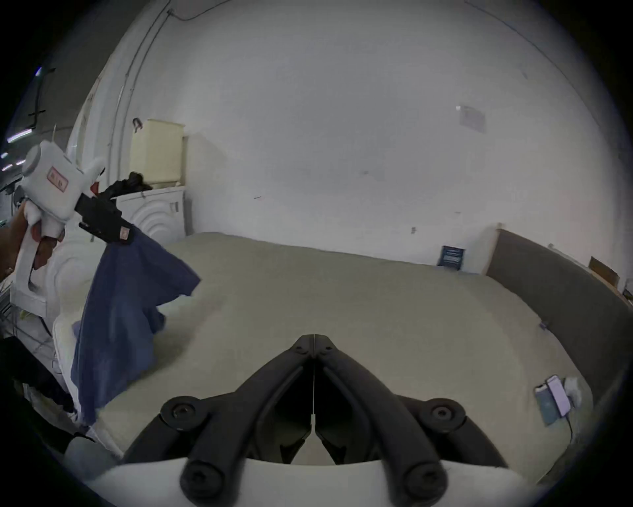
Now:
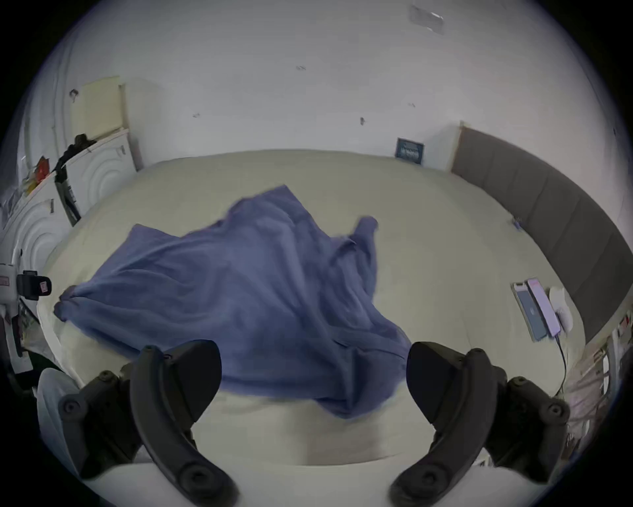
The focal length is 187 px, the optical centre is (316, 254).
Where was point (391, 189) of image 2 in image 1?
[440, 306]
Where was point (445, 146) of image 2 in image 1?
[483, 248]
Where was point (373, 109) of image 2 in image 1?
[422, 218]
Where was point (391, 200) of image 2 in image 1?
[442, 320]
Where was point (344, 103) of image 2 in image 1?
[398, 211]
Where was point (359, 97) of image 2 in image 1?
[411, 206]
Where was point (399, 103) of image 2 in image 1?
[445, 211]
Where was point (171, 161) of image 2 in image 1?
[224, 233]
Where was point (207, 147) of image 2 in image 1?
[262, 231]
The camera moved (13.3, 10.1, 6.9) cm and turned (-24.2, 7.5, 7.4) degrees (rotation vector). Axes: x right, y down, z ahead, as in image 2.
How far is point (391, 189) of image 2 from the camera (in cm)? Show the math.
In image 1: (440, 306)
Lens distortion: too large to triangulate
Estimated depth ≈ 62.0 cm
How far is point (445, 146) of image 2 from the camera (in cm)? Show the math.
In image 1: (483, 248)
Lens distortion: too large to triangulate
Estimated depth ≈ 82.2 cm
